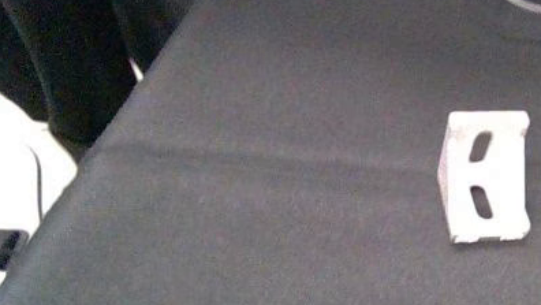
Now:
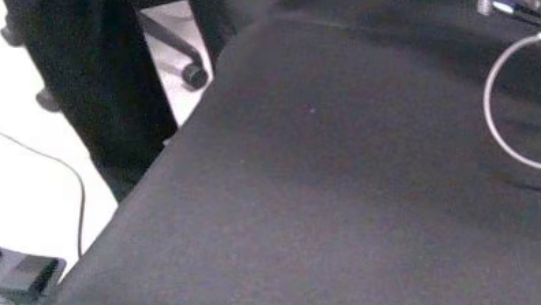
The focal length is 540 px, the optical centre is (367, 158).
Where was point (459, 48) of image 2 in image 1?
out of view
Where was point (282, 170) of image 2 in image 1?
[292, 39]
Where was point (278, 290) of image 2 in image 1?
[308, 129]
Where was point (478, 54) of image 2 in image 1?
out of view
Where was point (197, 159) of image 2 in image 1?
[209, 34]
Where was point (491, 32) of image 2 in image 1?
out of view
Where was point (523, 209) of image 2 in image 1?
[519, 58]
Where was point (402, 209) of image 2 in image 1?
[410, 63]
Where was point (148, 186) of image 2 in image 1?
[165, 58]
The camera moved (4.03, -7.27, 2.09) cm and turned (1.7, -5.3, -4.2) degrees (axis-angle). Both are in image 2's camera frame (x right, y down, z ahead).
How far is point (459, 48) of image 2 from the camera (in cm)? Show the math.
In image 1: out of view, so can't triangulate
Estimated depth ≈ 40.7 cm
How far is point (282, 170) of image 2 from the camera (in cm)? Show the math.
In image 1: (292, 39)
Lens distortion: small
Without the rotation = (292, 39) rotated by (-1.7, 5.3, 4.2) degrees = (351, 53)
Shift in y = 53 - 170 = -117 px
Pixels from centre = 53 - 158 = -105 px
Depth = (focal length * move down - pixels from centre * move ahead) / shift = (540 * (-7.27) - (-105) * 2.09) / (-117) = (-3925.8 - (-219.45)) / (-117) = -3706.35 / (-117) = 31.7 cm
